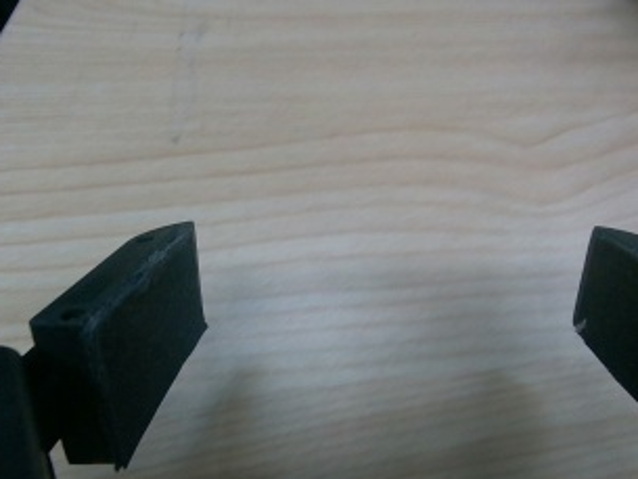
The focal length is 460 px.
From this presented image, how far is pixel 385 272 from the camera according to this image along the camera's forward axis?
0.127 metres

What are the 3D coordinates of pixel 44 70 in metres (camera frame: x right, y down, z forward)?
(-0.110, -0.069, 0.189)

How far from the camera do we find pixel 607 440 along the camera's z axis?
0.099 metres

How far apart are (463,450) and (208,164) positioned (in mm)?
114

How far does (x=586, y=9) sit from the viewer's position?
19.4 cm

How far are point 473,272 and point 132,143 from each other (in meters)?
0.122

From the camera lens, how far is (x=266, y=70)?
0.181 m

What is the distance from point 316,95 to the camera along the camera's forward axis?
0.171 metres

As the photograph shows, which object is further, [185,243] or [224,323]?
[224,323]

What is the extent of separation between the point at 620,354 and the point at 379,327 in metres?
0.055

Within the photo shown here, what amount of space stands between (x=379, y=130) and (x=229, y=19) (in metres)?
0.096

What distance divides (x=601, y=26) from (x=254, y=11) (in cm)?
15.3

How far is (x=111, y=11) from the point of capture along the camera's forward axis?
0.212 m

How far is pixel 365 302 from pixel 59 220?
9.7cm

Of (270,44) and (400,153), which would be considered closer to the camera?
(400,153)

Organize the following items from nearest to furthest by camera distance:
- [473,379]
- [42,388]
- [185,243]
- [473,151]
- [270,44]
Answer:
[42,388] < [185,243] < [473,379] < [473,151] < [270,44]

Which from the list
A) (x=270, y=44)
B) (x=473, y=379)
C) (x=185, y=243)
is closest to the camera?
(x=185, y=243)

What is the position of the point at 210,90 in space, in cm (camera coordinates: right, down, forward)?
(-4.1, -5.7, 17.6)

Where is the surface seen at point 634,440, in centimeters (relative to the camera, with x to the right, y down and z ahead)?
(7.2, 4.6, 9.9)

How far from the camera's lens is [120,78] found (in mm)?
183

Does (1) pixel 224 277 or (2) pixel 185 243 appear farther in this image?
(1) pixel 224 277

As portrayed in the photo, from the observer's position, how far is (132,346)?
7.3 cm

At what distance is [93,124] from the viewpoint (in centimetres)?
16.8
